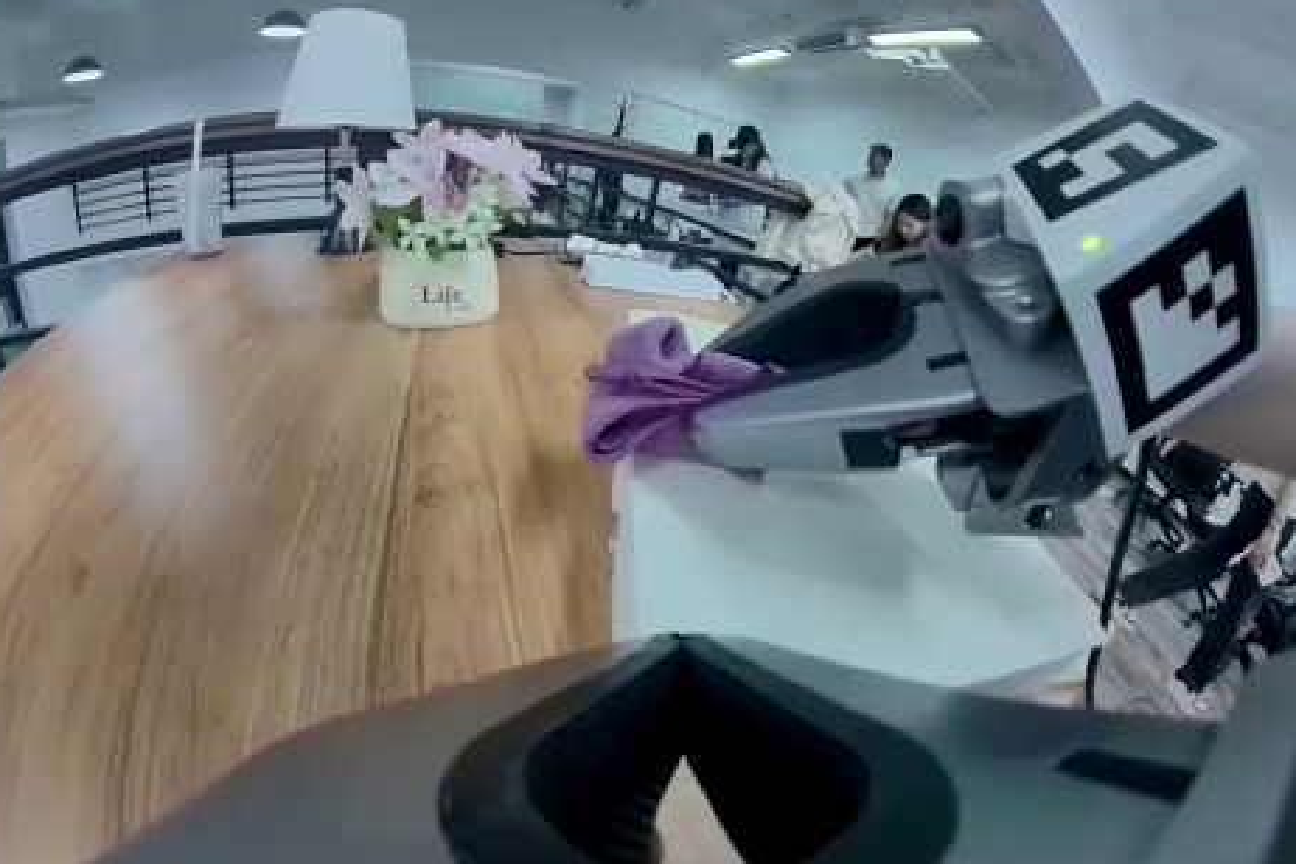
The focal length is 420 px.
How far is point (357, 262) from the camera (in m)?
0.523
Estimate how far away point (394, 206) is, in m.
0.293
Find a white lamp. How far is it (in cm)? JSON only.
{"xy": [352, 82], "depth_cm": 41.6}
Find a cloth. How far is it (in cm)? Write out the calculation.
Position in the image: (646, 388)
Opposite edges: (587, 388), (761, 388)
Apparent size = 761 - 587 = 174 px
Physical size ~ 7.1 cm
Distance = focal length * physical size / apparent size = 420 * 7.1 / 174 = 17.1 cm
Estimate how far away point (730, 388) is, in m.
0.161
